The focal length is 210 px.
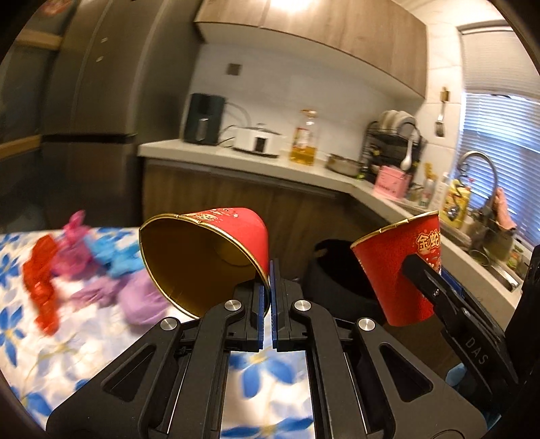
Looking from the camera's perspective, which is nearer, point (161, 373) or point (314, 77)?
point (161, 373)

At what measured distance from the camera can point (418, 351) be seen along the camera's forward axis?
1.128 ft

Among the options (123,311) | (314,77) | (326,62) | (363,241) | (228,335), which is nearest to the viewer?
(228,335)

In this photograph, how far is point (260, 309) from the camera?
0.080 meters

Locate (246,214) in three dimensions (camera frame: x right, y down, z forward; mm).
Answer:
(-15, 0, 145)

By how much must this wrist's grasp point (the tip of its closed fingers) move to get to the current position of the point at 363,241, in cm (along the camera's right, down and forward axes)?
(7.8, -1.3, 2.3)

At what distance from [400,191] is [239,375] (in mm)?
943

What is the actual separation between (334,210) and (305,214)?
146mm

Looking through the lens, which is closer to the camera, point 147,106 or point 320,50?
point 147,106

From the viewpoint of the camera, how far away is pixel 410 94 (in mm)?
992

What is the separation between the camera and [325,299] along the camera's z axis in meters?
0.312

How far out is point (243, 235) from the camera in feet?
0.352

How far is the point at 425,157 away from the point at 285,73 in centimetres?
107.4

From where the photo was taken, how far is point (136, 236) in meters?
0.414

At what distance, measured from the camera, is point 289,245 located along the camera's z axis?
39.40 inches

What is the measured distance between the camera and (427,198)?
2.947ft

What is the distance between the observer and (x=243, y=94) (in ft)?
3.894

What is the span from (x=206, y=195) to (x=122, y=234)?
49.4 cm

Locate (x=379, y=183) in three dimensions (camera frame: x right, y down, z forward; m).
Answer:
(0.545, -0.152, 0.890)

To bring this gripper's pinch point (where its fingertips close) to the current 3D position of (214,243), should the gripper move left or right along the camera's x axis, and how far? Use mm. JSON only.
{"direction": "left", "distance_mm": 42}

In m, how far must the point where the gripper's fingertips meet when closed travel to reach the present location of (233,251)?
0.038

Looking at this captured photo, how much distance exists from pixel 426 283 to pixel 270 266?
4.27 inches

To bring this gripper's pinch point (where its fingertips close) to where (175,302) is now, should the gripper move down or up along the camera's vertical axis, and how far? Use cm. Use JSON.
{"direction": "down", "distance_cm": 2.4}

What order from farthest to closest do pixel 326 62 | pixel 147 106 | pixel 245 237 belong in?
pixel 326 62 → pixel 147 106 → pixel 245 237

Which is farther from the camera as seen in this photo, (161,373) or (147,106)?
(147,106)

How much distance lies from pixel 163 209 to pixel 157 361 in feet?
3.100

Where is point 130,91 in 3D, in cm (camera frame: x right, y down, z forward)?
(-51.7, -46.8, 54.1)
